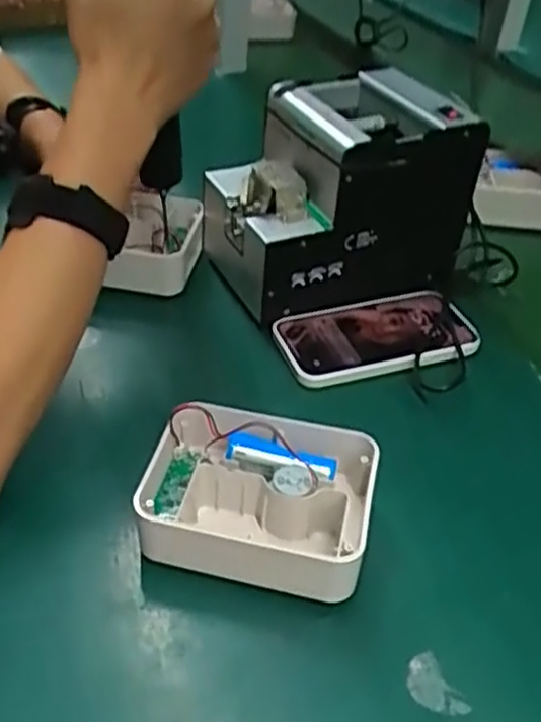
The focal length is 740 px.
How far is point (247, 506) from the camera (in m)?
0.412
